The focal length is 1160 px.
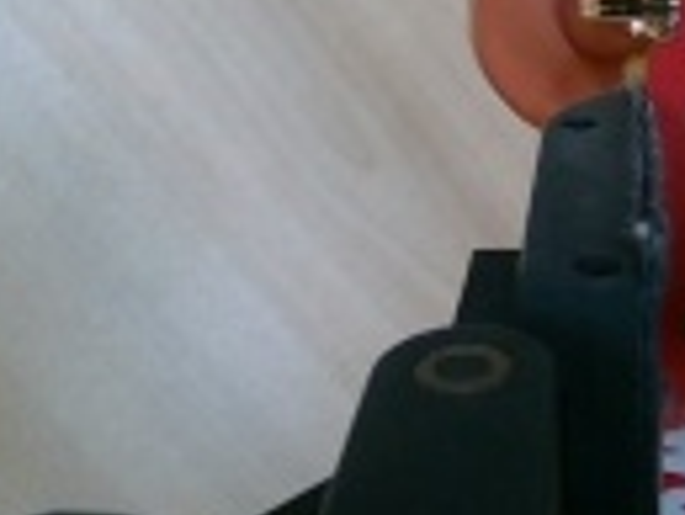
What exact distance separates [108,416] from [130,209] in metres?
0.055

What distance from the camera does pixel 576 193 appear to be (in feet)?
0.285

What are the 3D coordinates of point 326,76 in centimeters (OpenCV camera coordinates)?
(-0.3, -4.7, 30.6)

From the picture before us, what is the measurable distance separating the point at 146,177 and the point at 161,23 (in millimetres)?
40

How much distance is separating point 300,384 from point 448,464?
0.258 metres

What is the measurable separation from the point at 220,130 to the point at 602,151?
0.744 ft

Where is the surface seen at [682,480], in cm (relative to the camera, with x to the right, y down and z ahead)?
(3.3, 2.2, 11.0)

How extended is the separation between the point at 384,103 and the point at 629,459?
9.14 inches

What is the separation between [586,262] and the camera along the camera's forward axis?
7.9 cm

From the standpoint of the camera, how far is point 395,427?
7.0 centimetres

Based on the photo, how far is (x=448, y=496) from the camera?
6.4 centimetres

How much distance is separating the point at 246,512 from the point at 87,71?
0.123 m

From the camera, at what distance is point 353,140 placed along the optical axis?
308 millimetres

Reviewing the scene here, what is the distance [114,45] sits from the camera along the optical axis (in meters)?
0.313

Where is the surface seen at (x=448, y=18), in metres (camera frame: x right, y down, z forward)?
(0.027, -0.062, 0.299)

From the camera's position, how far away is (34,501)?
33.8 cm

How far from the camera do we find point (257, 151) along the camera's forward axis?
0.312 metres

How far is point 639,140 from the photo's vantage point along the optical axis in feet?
0.305
